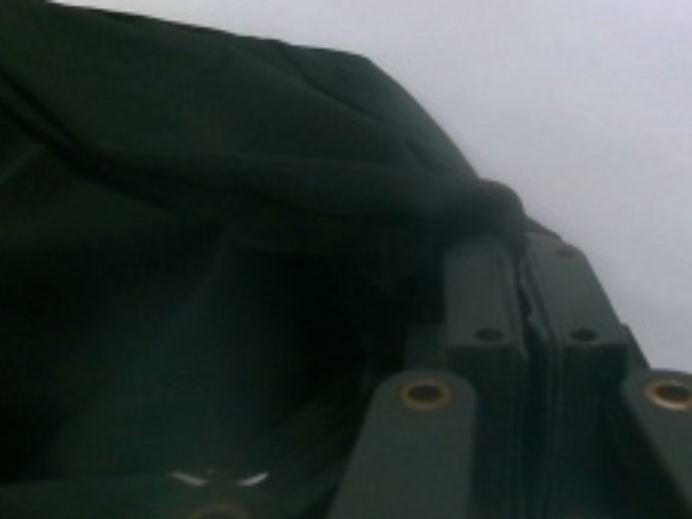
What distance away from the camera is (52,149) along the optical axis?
0.176 metres

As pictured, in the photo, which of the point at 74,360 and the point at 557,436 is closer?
the point at 557,436

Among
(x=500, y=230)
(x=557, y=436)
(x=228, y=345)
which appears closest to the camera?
(x=557, y=436)

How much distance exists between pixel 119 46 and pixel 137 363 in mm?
85

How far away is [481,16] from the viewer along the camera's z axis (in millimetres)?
261

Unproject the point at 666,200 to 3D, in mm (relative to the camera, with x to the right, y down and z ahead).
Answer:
(95, -17, 182)

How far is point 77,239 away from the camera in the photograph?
0.528 ft

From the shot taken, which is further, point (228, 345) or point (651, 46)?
point (651, 46)

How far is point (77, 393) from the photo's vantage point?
0.152 metres

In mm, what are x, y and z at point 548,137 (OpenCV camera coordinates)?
(67, -40, 209)

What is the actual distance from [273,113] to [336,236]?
0.042 meters

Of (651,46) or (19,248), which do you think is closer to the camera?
(19,248)

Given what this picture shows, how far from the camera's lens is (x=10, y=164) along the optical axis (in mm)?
178

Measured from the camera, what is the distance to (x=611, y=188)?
0.190 metres

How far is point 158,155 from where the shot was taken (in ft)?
0.509

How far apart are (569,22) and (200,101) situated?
156 millimetres

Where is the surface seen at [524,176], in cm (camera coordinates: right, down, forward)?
(5.6, -2.6, 20.0)

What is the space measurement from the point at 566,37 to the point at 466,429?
0.219 m

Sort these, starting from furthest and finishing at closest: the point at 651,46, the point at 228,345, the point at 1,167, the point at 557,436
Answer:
the point at 651,46 → the point at 1,167 → the point at 228,345 → the point at 557,436

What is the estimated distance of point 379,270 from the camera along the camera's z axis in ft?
0.441

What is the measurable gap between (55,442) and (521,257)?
0.346 feet

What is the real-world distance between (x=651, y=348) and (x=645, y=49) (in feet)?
0.424

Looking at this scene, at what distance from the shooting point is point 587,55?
232 mm
